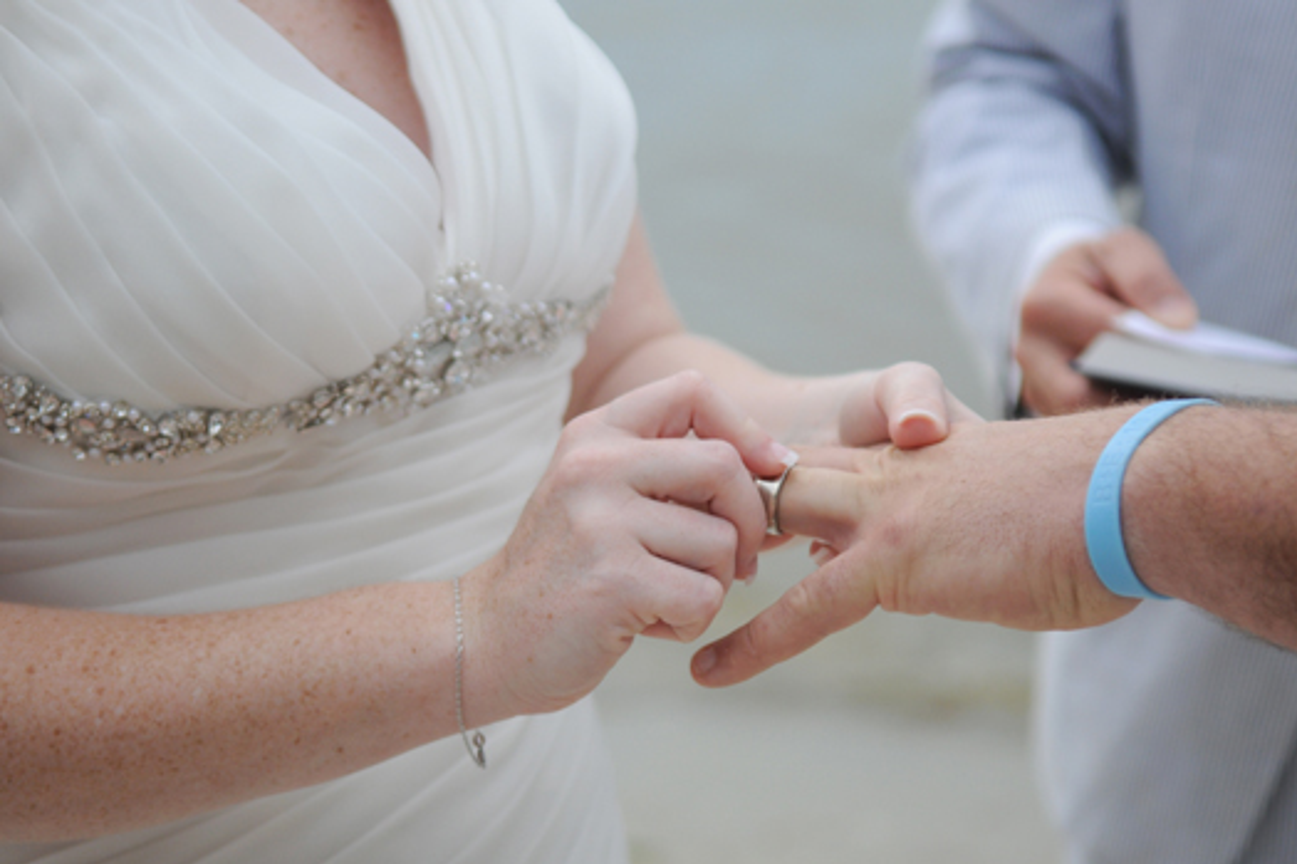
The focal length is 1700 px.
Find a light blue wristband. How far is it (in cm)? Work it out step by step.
Pixel: (1112, 501)
Endpoints: (1107, 587), (1142, 409)
Apparent span = sqrt((1142 - 1107)**2 + (587 - 409)**2) = 181 px
True span ~ 6.1 cm
Depth = focal length * true span / apparent span = 1700 * 6.1 / 181 = 57.3 cm
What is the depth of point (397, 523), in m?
0.619
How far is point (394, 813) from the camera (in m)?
0.617
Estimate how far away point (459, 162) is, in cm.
61.2
